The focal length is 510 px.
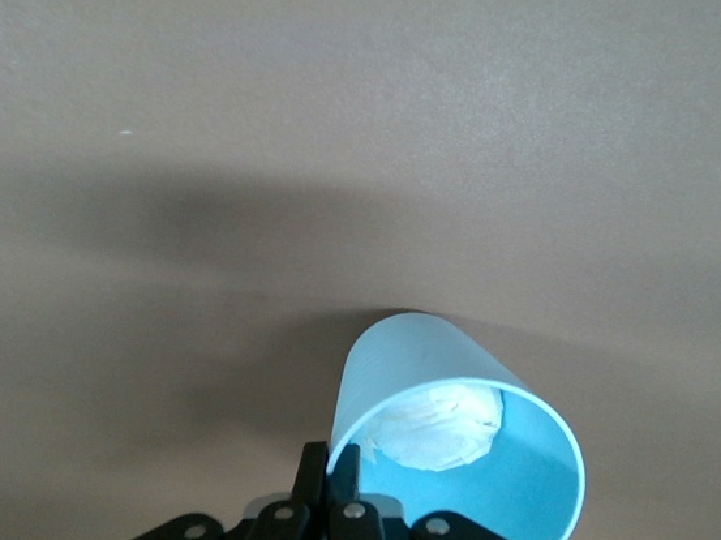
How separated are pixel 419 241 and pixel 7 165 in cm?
16.7

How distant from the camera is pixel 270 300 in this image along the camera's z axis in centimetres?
21.1

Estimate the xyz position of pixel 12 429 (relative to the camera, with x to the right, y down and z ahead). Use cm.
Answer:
(-15.9, 7.3, 22.8)

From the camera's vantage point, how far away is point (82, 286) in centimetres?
21.2

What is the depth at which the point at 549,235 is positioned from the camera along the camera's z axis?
0.202 m

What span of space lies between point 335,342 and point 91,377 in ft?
0.360

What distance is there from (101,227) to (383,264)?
0.116m

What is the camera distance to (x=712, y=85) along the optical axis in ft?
0.616

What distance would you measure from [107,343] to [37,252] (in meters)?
0.047

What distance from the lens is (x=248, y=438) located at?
8.92 inches

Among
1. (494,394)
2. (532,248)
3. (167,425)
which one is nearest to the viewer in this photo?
(494,394)

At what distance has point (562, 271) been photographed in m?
0.205

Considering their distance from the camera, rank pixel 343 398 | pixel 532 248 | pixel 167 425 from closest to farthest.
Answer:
pixel 343 398
pixel 532 248
pixel 167 425

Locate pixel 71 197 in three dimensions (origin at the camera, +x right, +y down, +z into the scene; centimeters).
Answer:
(-11.6, -2.9, 20.4)

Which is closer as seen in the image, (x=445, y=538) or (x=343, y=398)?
(x=445, y=538)

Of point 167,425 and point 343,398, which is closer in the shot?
point 343,398

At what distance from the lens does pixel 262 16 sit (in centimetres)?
18.7

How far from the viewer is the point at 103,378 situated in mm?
222

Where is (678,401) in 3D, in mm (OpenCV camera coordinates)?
(140, 58, 217)

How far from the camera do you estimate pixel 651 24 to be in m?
0.184

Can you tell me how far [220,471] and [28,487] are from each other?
9.3 centimetres

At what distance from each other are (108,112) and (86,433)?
0.142 m

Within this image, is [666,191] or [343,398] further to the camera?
[666,191]
